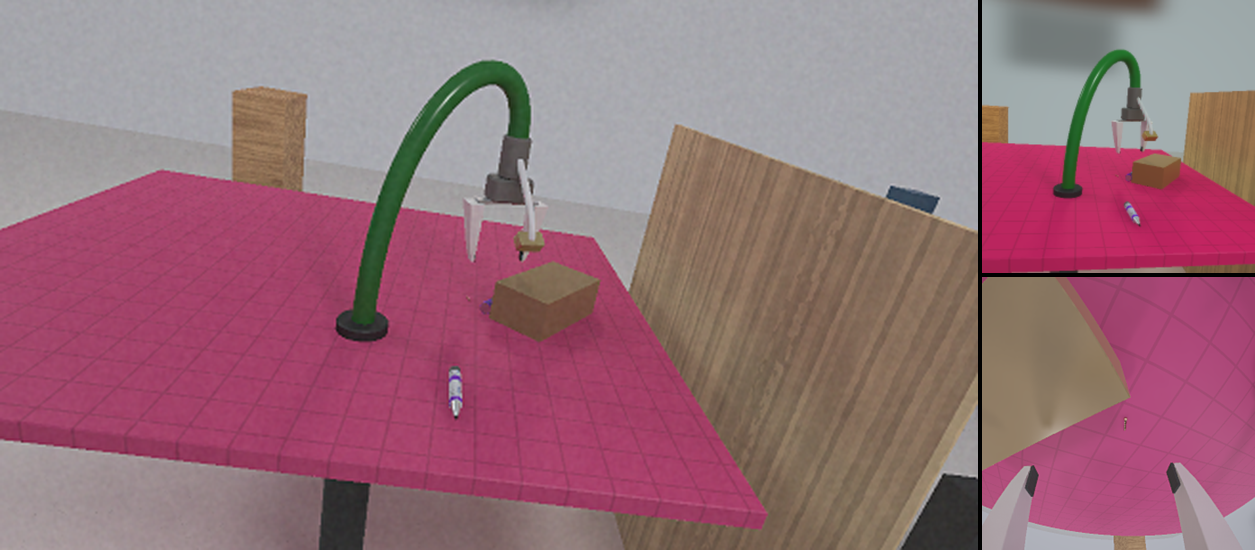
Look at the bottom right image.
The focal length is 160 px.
* **the box camera distance:** 0.09 m
* **end effector lateral offset to the box:** left by 0.05 m
